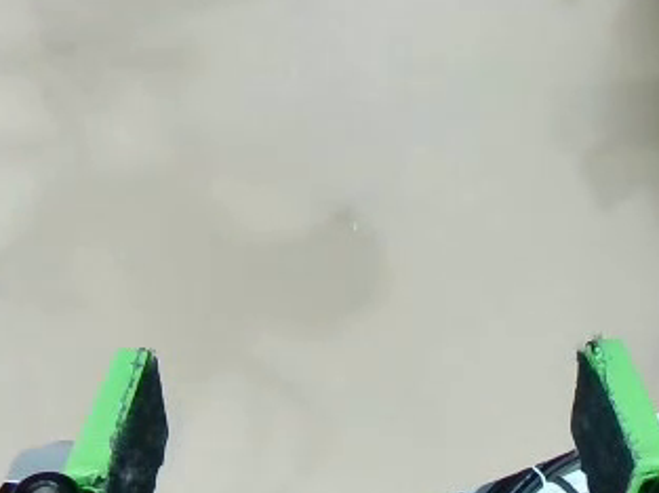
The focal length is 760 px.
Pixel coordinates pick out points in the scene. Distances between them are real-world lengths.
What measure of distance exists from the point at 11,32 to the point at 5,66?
1.3 cm

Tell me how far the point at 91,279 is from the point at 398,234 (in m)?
0.127

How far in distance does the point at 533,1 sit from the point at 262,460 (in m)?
0.229

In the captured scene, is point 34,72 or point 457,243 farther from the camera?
point 457,243

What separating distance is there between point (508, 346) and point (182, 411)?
14.5cm

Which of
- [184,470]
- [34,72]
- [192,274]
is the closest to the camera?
[34,72]

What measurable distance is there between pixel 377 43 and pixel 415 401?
155 millimetres

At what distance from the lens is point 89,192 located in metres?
0.291

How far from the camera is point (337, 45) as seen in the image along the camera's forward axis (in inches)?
11.35

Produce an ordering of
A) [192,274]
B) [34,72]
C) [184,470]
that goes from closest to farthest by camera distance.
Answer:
1. [34,72]
2. [192,274]
3. [184,470]

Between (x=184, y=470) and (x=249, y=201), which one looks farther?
(x=184, y=470)

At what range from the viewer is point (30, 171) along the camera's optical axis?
0.936ft

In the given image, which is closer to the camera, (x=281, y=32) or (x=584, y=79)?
(x=281, y=32)

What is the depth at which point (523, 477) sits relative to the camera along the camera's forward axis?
19.51 inches

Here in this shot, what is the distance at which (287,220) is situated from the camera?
0.995 feet

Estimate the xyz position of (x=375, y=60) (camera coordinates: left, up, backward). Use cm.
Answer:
(-1.8, 7.3, -29.1)

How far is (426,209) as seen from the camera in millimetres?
310

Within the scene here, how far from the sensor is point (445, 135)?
303 millimetres

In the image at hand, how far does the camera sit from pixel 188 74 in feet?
0.932

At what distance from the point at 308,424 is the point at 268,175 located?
4.36 inches

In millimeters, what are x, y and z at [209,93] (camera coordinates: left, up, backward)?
(47, 58, -287)

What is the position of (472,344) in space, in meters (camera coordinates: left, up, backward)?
(-0.062, -0.044, -0.328)

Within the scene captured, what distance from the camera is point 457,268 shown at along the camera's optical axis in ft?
1.043
